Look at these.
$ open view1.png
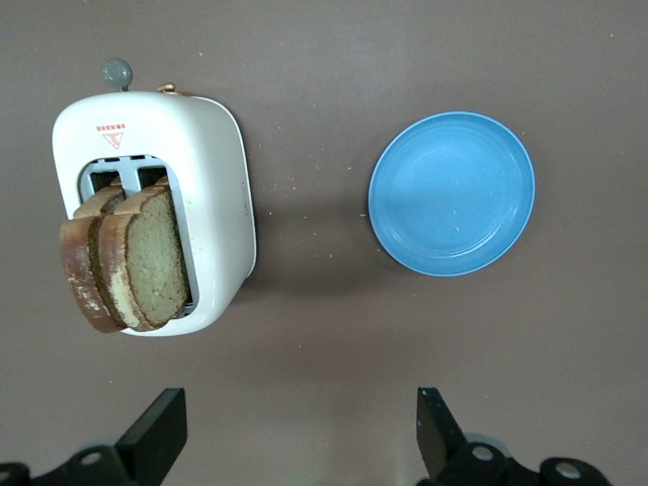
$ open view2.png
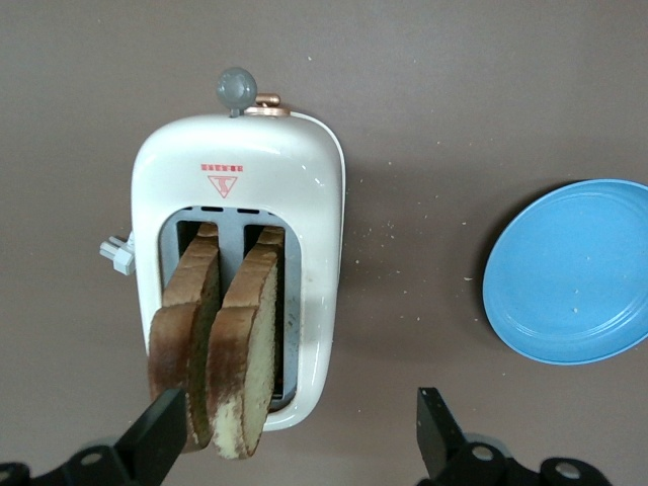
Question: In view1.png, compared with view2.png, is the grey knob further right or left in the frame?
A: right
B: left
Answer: B

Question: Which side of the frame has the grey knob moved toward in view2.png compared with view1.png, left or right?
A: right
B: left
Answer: A

